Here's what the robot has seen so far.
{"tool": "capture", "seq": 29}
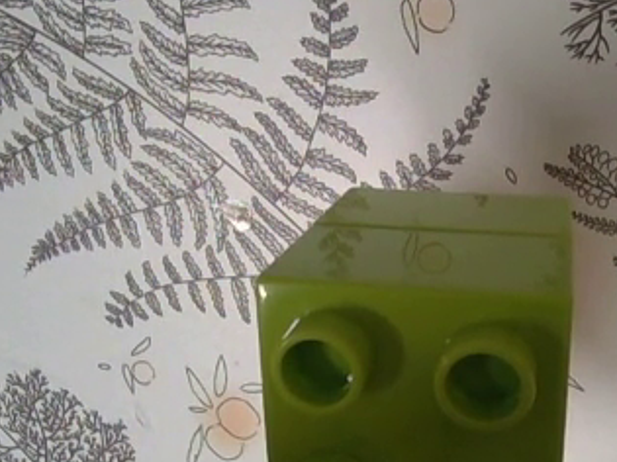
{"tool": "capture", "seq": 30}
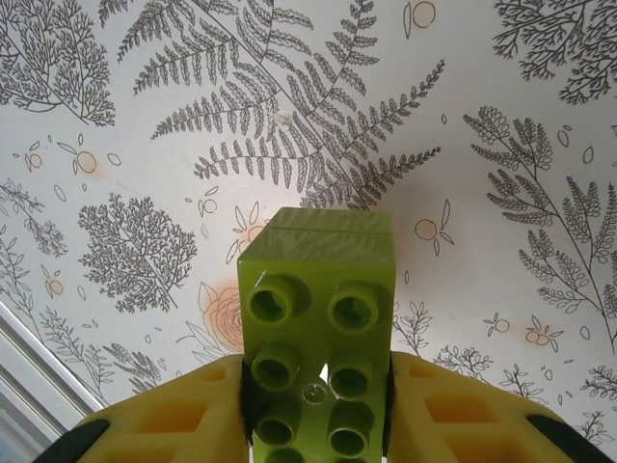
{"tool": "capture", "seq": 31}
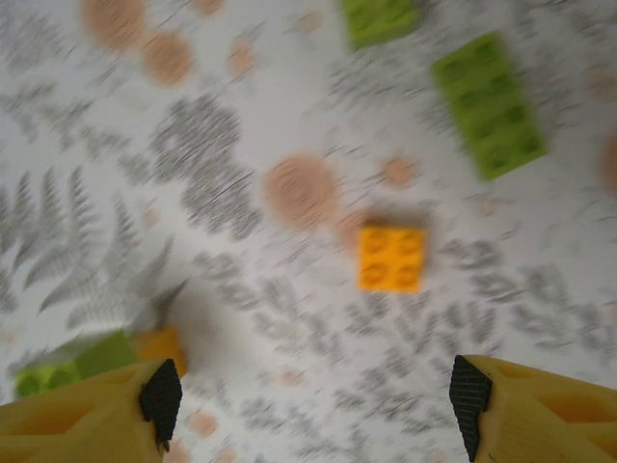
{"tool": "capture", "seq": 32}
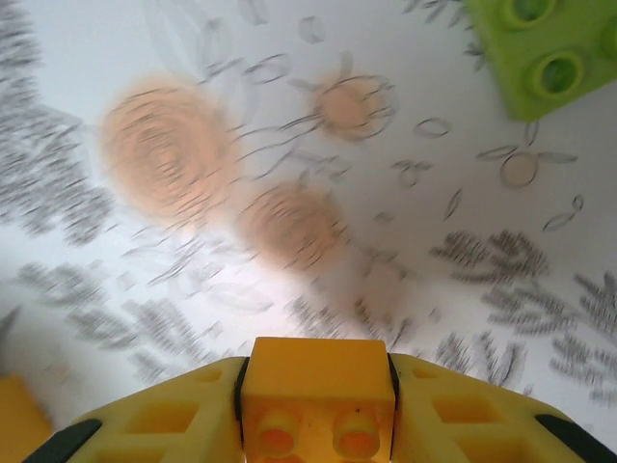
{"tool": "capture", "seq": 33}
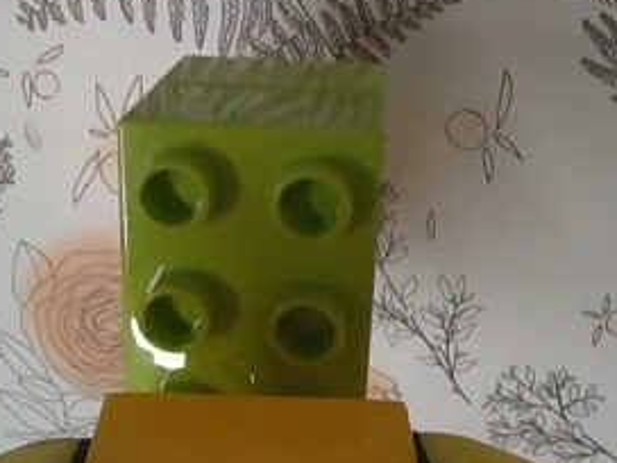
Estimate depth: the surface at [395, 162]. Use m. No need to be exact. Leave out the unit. 0.18
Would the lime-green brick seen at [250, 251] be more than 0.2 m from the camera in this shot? no
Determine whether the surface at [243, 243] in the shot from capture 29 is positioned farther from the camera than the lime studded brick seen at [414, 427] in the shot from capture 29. yes
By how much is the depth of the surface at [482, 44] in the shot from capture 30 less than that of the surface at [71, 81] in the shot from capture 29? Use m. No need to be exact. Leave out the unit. 0.05
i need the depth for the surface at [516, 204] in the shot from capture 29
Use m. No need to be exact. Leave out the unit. 0.10
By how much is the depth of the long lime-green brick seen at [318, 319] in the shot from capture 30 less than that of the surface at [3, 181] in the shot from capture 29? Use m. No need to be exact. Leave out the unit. 0.10
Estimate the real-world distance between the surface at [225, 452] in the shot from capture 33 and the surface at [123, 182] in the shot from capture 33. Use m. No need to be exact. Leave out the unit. 0.03
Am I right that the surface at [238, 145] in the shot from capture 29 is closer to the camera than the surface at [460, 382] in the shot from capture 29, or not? no
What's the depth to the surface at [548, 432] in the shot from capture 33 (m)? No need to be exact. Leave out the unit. 0.20
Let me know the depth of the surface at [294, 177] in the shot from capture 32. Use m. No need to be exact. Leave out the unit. 0.11
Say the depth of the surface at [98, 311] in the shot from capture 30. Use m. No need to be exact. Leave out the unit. 0.19
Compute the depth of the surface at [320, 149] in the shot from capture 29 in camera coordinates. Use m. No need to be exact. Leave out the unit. 0.15
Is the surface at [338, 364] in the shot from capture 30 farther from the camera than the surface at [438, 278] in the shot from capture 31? no
